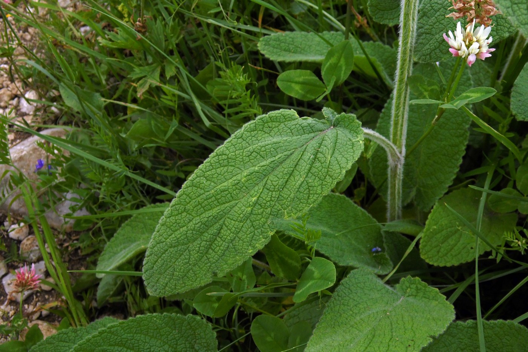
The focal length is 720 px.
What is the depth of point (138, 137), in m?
0.407
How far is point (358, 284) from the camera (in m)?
0.317
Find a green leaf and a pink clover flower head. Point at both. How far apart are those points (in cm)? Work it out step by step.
Green leaf: pixel (247, 195), depth ≈ 28.6 cm
Pink clover flower head: pixel (470, 43), depth ≈ 29.0 cm
Difference across the image ≈ 10.9 cm
Depth difference = 29.0 − 28.6 = 0.4 cm
Distance = √(difference across the image² + depth difference²) = √(10.9² + 0.4²) = 10.9 cm
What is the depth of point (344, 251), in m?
0.339
